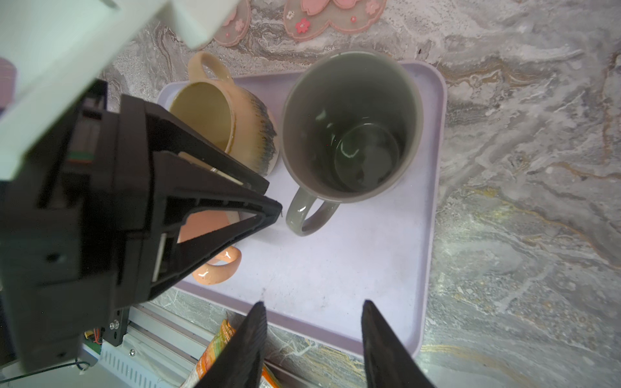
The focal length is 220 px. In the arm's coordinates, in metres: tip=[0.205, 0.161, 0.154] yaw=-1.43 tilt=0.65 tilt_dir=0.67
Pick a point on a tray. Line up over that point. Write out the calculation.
Tray: pixel (313, 276)
Going straight down, the gripper lands at: (358, 251)
Offset right in the image: about -0.050 m
Offset up in the image: about -0.029 m
Image right, in the arm's axes = (cos(yaw), sin(yaw)) = (cos(-1.43), sin(-1.43)) = (0.140, -0.990)
Image up, in the arm's axes = (-sin(yaw), cos(yaw)) = (0.990, 0.140)
Move = offset right * image right + offset up * image up = -0.050 * (0.140, -0.990) + (-0.029) * (0.990, 0.140) = (-0.036, 0.045) m
Target = tip + move = (0.205, 0.161) + (-0.036, 0.045) = (0.169, 0.206) m
Length of the move = sqrt((-0.036)^2 + 0.045^2) = 0.058 m
Already lined up (within 0.02 m)? 0.058 >= 0.02, so no
